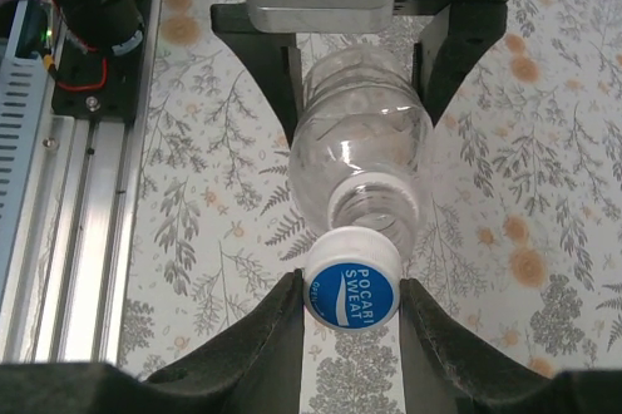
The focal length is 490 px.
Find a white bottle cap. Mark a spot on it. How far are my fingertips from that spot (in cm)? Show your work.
Where the fingertips would meet: pixel (354, 288), depth ≈ 14.9 cm
White bottle cap: pixel (353, 267), depth ≈ 14.6 cm
Ahead = object depth − fingertip depth = 14.6 − 14.9 = -0.3 cm
Right of the fingertips ≈ 0.0 cm
Down from the fingertips ≈ -0.7 cm
Distance = √(ahead² + right² + down²) = √((-0.3)² + 0.0² + (-0.7)²) = 0.8 cm
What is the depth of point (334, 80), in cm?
21.1
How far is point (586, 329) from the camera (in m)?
0.497
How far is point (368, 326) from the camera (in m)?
0.103
